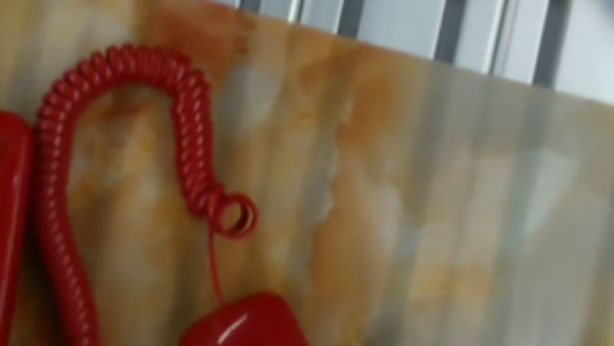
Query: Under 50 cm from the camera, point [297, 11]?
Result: yep
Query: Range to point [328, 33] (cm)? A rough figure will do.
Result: 37
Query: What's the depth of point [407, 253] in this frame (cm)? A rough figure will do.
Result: 36
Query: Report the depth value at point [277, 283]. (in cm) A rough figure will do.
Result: 36
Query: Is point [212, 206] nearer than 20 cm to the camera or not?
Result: nope
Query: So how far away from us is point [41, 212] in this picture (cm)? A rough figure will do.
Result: 34
